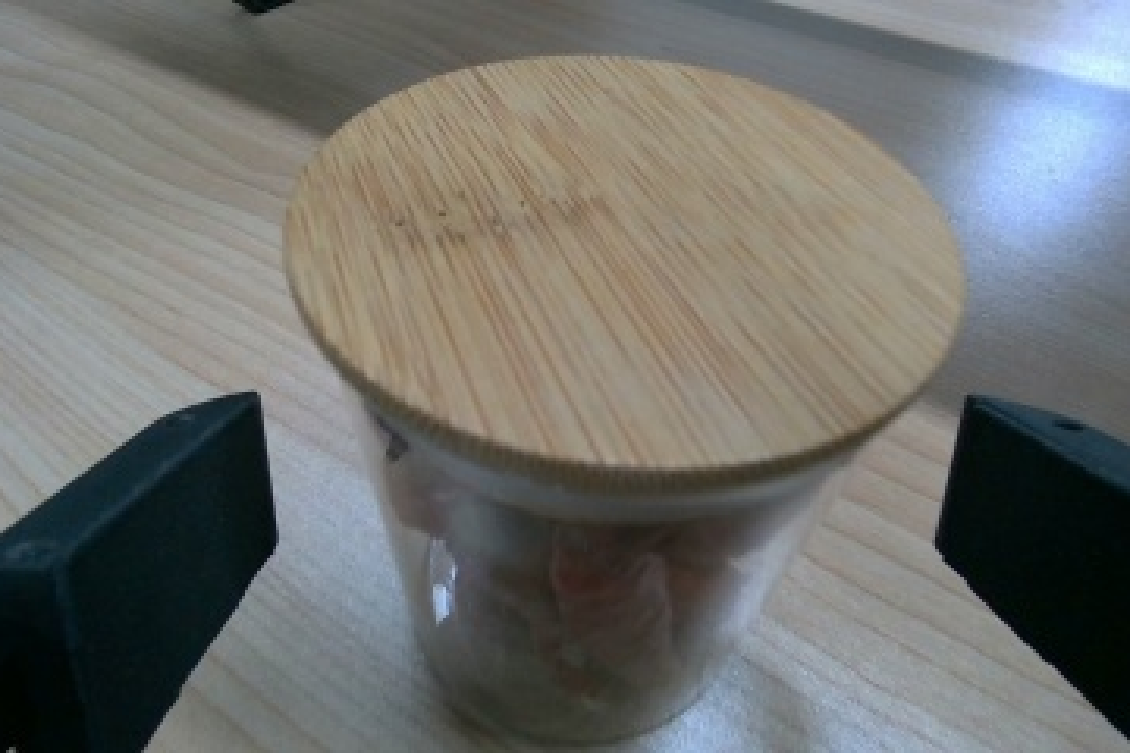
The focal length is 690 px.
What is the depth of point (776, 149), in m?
0.089
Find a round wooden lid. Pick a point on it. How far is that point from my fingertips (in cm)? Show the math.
Where the fingertips would meet: pixel (596, 417), depth: about 11.2 cm
Round wooden lid: pixel (629, 271), depth: about 7.2 cm
Forward = object depth - fingertip depth = 7.2 - 11.2 = -4.0 cm
Right of the fingertips: about 0.0 cm
Down from the fingertips: about -1.8 cm
Total distance = sqrt(forward^2 + right^2 + down^2) = sqrt((-4.0)^2 + 0.0^2 + (-1.8)^2) = 4.4 cm
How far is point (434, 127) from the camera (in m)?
0.090
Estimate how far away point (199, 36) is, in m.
0.308
